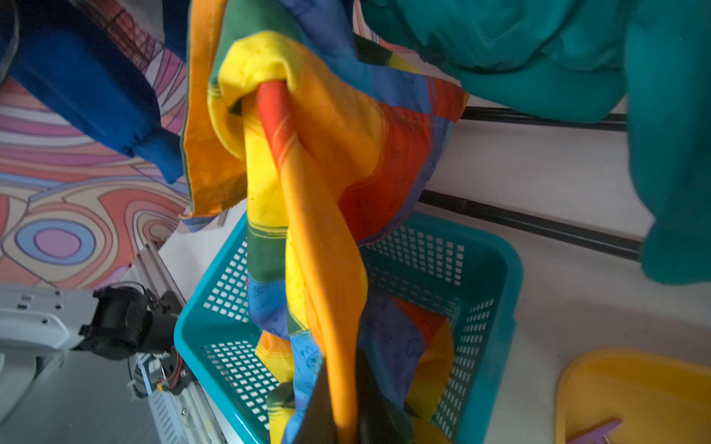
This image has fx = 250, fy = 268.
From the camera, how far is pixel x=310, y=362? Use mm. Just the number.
96
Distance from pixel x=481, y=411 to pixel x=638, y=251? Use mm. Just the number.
224
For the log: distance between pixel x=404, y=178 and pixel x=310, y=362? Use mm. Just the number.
105
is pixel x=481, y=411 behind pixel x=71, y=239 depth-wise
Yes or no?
No.
